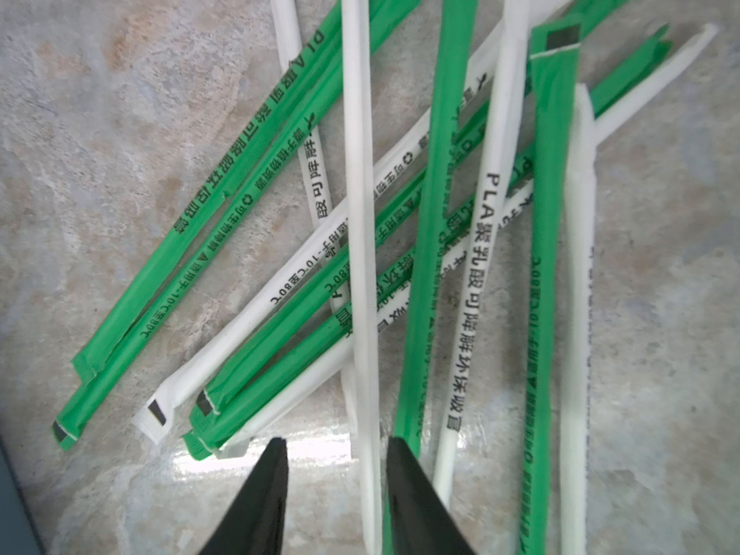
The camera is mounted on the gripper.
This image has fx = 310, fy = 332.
Q1. So is the green straw at (555, 43) left of the fingers, or right of them?
A1. It's right for the green straw at (555, 43).

Q2. Which way and how far, on each of its three axes, should the hand travel to reach the white straw at (506, 105)?
A2. That's 53 mm to the right, 90 mm up and 55 mm forward.

Q3. distance from camera to the green straw at (555, 43)?
A3. It's roughly 101 mm from the lens.

